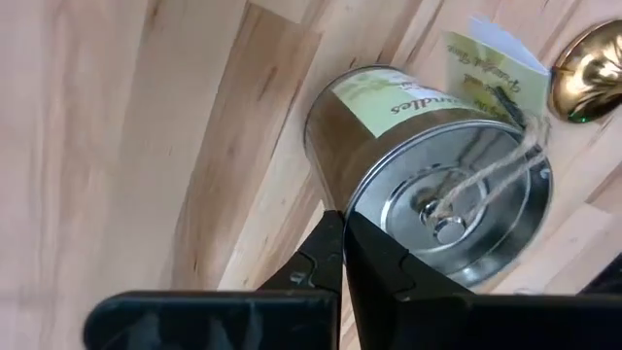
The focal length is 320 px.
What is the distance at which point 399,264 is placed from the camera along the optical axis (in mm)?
69

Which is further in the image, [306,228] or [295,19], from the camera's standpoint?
[306,228]

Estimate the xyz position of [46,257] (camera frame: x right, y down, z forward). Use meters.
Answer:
(-0.182, 0.054, 0.213)

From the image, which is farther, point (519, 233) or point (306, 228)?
point (306, 228)

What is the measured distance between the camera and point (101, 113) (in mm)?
175

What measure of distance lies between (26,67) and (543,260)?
0.417 m

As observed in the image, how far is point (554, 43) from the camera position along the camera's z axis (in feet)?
0.647

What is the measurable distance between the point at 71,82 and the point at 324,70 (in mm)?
136

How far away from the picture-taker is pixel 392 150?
103 millimetres

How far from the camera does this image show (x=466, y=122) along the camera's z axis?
0.335 feet

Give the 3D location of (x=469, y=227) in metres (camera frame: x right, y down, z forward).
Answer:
(0.061, 0.019, 0.122)

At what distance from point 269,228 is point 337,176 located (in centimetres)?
12.5

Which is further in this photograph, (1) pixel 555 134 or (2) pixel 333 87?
(1) pixel 555 134

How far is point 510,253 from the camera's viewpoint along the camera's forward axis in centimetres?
12.6

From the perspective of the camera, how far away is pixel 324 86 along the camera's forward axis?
0.615ft

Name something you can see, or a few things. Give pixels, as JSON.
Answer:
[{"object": "paper tag", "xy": [491, 59]}]

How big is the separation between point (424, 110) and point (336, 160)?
1.48 inches

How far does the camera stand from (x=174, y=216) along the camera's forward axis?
21.4 cm
